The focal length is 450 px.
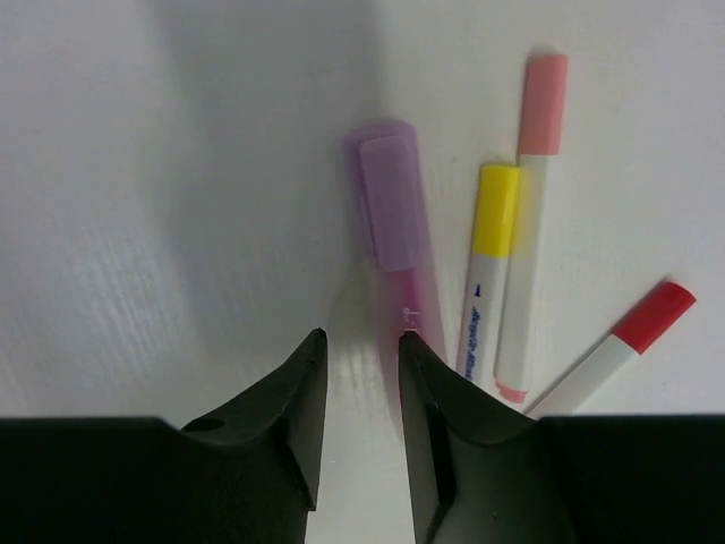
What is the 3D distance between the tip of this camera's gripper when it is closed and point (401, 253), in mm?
33

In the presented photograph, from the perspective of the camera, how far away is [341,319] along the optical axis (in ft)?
0.525

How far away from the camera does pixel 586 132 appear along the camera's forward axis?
0.503 ft

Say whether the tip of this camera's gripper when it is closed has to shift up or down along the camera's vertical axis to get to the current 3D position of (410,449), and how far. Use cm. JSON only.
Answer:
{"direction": "down", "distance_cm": 2.7}

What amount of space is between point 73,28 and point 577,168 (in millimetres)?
164

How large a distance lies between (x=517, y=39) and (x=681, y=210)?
9.0 cm

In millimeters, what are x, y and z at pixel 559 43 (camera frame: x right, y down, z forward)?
(62, -76, 144)

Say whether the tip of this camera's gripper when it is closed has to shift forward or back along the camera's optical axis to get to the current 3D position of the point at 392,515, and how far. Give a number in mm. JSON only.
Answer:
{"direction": "forward", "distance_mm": 38}

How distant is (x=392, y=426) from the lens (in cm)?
17.5

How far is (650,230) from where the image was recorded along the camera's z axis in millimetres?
167

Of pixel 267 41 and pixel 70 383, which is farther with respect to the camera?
pixel 70 383

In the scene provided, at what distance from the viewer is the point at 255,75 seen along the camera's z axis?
0.135 metres

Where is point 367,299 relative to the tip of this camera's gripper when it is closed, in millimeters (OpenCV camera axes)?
(2, -14, 11)

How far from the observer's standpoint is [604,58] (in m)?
0.147

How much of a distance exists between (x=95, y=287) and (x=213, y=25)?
0.298 feet

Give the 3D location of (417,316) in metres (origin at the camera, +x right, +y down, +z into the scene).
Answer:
(0.017, 0.014, 0.159)

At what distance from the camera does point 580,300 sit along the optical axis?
0.561ft

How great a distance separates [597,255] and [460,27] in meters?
0.095

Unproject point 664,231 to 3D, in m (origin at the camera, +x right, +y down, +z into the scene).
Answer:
(0.112, -0.017, 0.168)

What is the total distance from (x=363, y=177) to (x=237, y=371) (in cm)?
8.2

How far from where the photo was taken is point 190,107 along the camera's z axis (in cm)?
13.5

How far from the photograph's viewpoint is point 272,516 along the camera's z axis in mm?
68

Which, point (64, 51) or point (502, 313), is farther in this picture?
point (502, 313)

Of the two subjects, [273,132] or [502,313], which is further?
[502,313]

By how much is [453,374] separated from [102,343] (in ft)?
0.396
